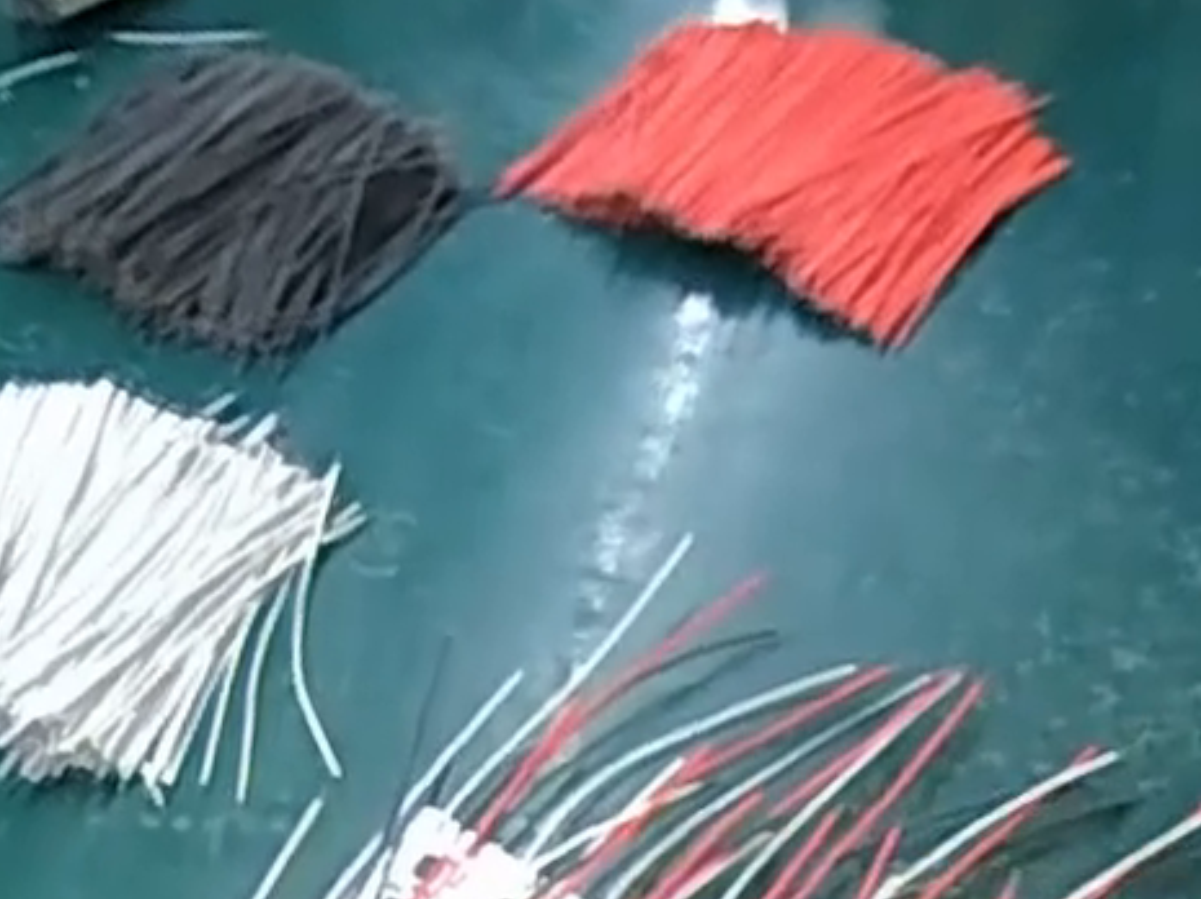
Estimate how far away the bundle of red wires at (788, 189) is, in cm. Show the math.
Opposite edges: (500, 193), (1065, 161)
Real size: about 14.2 cm
Apparent size = sqrt((1065 - 500)^2 + (193 - 161)^2) = 566 px
Focal length: about 1860 px
Distance = focal length * real size / apparent size = 1860 * 14.2 / 566 = 46.7 cm
